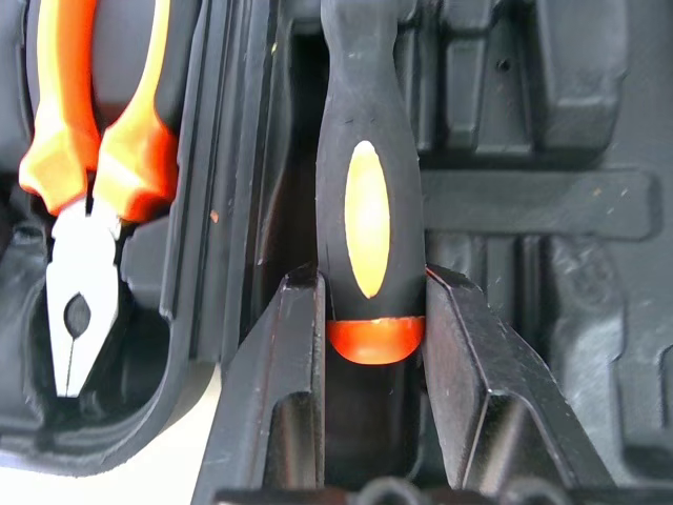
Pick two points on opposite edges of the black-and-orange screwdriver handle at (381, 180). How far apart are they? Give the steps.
True span ≈ 2.1 cm
Edge pixels: (317, 183), (418, 179)
Span in pixels = √((418 − 317)² + (183 − 179)²) = 101 px
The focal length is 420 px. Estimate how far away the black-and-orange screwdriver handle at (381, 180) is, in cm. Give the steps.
Depth = focal length × true span / span in pixels = 420 × 2.1 / 101 = 8.7 cm
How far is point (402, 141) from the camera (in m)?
0.086
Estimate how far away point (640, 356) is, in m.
0.096
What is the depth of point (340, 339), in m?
0.087
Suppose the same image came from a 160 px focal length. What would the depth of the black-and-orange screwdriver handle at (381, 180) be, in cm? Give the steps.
Depth = focal length × true span / span in pixels = 160 × 2.1 / 101 = 3.3 cm
